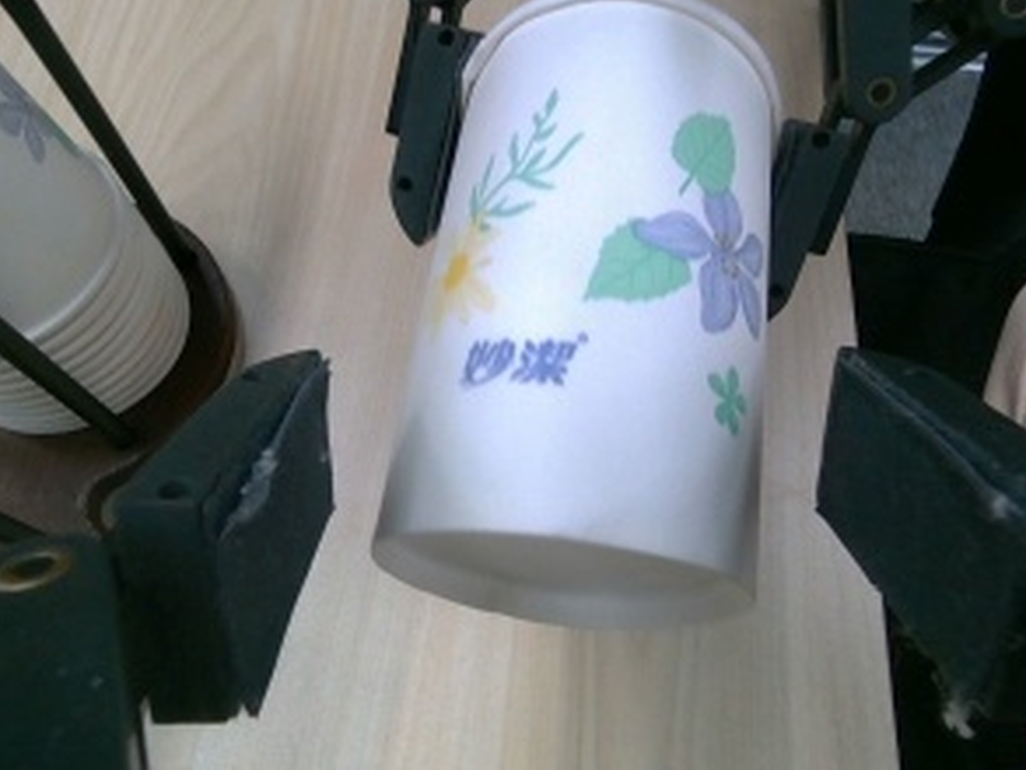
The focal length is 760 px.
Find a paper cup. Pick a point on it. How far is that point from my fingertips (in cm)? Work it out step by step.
Where the fingertips would meet: pixel (569, 400), depth: about 11.4 cm
Paper cup: pixel (600, 306), depth: about 9.6 cm
Ahead = object depth - fingertip depth = 9.6 - 11.4 = -1.8 cm
Right of the fingertips: about 0.2 cm
Down from the fingertips: about -1.3 cm
Total distance = sqrt(ahead^2 + right^2 + down^2) = sqrt((-1.8)^2 + 0.2^2 + (-1.3)^2) = 2.2 cm
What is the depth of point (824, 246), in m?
0.138
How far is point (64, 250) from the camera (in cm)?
18.3
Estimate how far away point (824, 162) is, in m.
0.128
